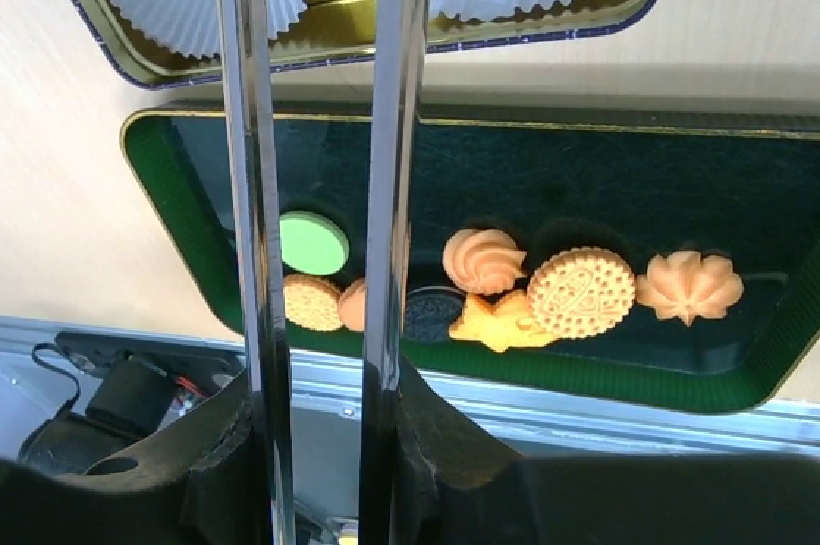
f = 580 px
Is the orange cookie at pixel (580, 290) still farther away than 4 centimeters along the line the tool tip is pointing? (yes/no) Yes.
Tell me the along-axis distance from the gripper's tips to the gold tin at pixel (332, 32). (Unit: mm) 102 millimeters.
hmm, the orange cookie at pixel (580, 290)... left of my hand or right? Right.
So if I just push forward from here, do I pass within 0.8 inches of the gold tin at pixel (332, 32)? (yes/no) No.
